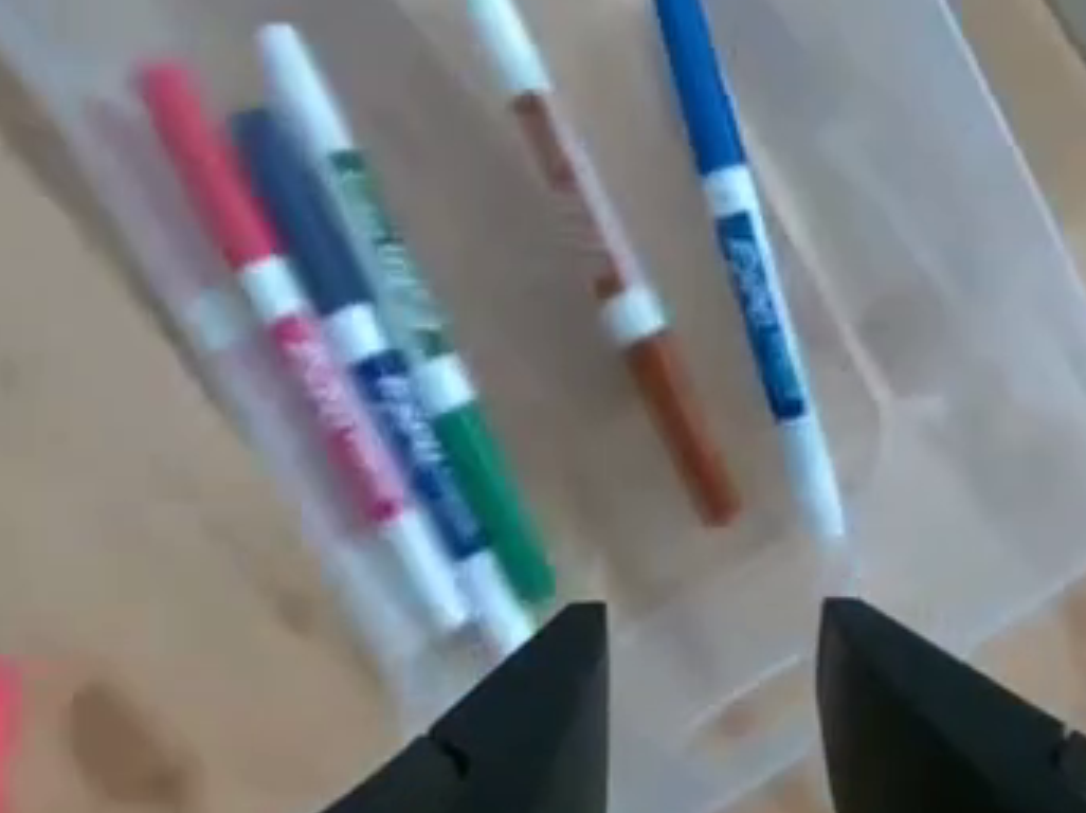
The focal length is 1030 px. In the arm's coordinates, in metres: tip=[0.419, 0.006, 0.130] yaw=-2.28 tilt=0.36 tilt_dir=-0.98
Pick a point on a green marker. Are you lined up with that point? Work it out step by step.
Green marker: pixel (411, 315)
Spot straight below the gripper: (613, 534)
Offset right in the picture ≈ -0.045 m
Offset up in the picture ≈ 0.048 m
Picture right, in the arm's axes = (cos(yaw), sin(yaw)) = (cos(-2.28), sin(-2.28)) = (-0.651, -0.759)
Picture up, in the arm's axes = (-sin(yaw), cos(yaw)) = (0.759, -0.651)
Move = offset right × picture right + offset up × picture up = -0.045 × (-0.651, -0.759) + 0.048 × (0.759, -0.651) = (0.066, 0.003) m
Goal = tip + move = (0.419, 0.006) + (0.066, 0.003) = (0.485, 0.009) m
Length of the move = √(0.066² + 0.003²) = 0.066 m
Lined up (within 0.02 m)? 0.066 ≥ 0.02, so no
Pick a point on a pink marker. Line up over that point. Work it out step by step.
Pink marker: pixel (201, 150)
Spot straight below the gripper: (613, 534)
Offset right in the picture ≈ -0.089 m
Offset up in the picture ≈ 0.082 m
Picture right, in the arm's axes = (cos(yaw), sin(yaw)) = (cos(-2.28), sin(-2.28)) = (-0.651, -0.759)
Picture up, in the arm's axes = (-sin(yaw), cos(yaw)) = (0.759, -0.651)
Move = offset right × picture right + offset up × picture up = -0.089 × (-0.651, -0.759) + 0.082 × (0.759, -0.651) = (0.120, 0.014) m
Goal = tip + move = (0.419, 0.006) + (0.120, 0.014) = (0.539, 0.020) m
Length of the move = √(0.120² + 0.014²) = 0.121 m
Lined up before the move (within 0.02 m)? 0.121 ≥ 0.02, so no
